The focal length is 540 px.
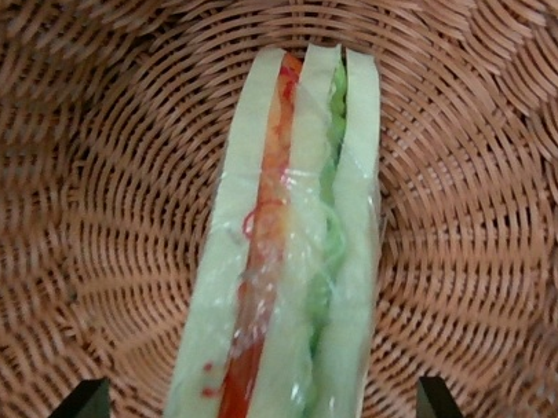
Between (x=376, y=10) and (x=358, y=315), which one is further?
(x=376, y=10)

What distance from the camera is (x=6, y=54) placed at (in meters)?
0.199

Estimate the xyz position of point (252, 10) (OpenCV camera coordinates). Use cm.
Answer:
(-1.0, -7.8, 20.8)

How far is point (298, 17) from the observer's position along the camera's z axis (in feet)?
0.680

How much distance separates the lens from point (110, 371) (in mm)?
256

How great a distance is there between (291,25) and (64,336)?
16.8 cm

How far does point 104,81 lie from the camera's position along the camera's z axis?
226 mm

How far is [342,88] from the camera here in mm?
198

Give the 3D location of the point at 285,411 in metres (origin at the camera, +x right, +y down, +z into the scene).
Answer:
(0.003, 0.062, 0.168)

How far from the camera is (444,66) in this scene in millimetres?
203

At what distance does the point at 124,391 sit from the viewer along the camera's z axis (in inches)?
10.08

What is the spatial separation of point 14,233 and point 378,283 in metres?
0.153

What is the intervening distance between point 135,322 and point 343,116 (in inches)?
5.39

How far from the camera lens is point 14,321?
238 mm

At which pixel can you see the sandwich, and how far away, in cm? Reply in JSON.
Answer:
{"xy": [287, 278], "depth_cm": 17.2}

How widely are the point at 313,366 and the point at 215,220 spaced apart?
2.23 inches

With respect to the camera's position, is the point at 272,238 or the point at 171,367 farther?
the point at 171,367

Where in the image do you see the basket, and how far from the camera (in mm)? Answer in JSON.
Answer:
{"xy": [555, 168], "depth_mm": 198}

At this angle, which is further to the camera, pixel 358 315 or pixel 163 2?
pixel 163 2
